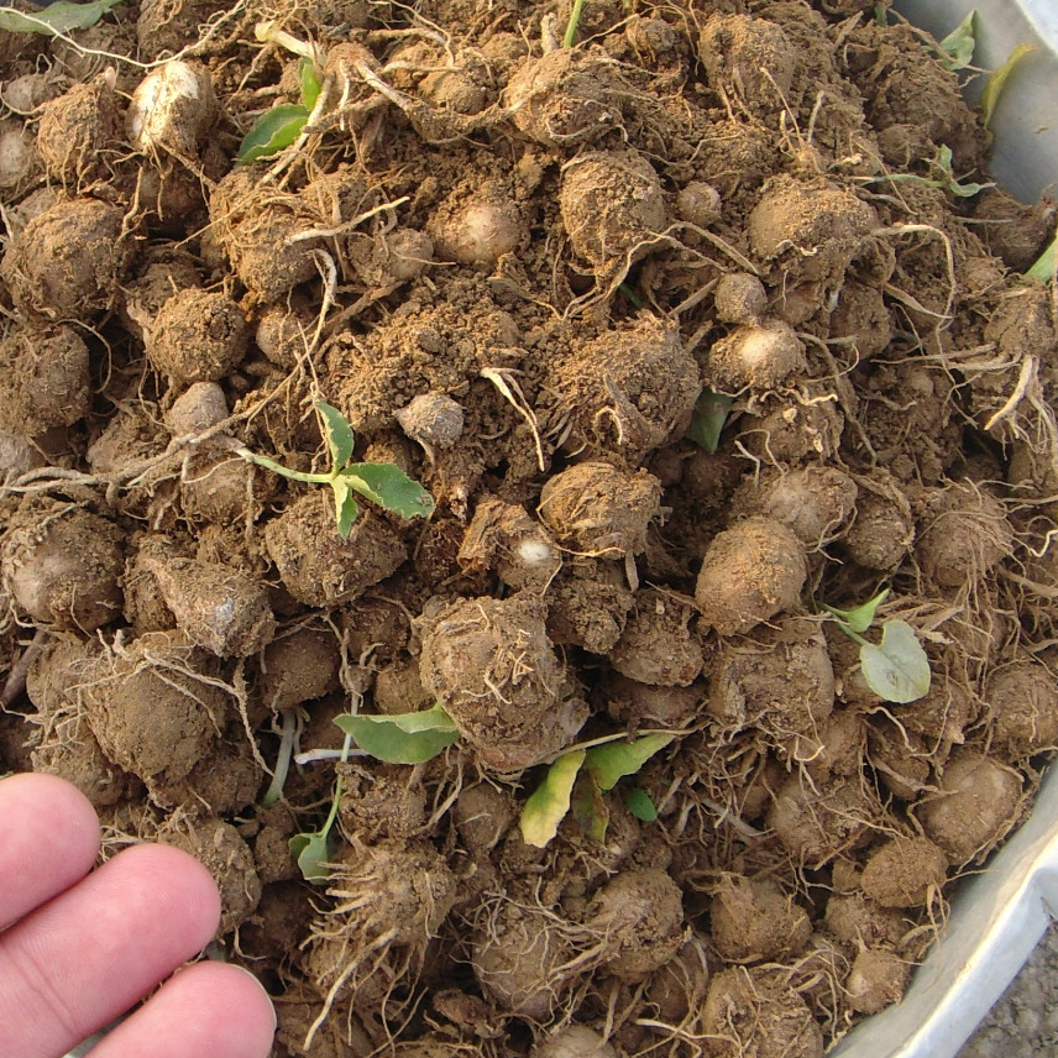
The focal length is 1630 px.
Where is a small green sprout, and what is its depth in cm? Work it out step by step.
Location: (354, 478)
Edges: (237, 450), (431, 512)
Size in the image = √((431 - 237)² + (512 - 450)²) = 204 px
Actual size ≈ 3.7 cm
Depth = focal length · actual size / size in the image = 1630 · 3.7 / 204 = 29.6 cm
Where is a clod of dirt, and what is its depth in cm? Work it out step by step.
Location: (501, 680)
Edges: (451, 605), (553, 754)
Size in the image = √((553 - 451)² + (754 - 605)²) = 181 px
Actual size ≈ 3.3 cm
Depth = focal length · actual size / size in the image = 1630 · 3.3 / 181 = 29.7 cm
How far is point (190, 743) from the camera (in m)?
0.310
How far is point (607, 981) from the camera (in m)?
0.331
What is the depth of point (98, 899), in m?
0.298
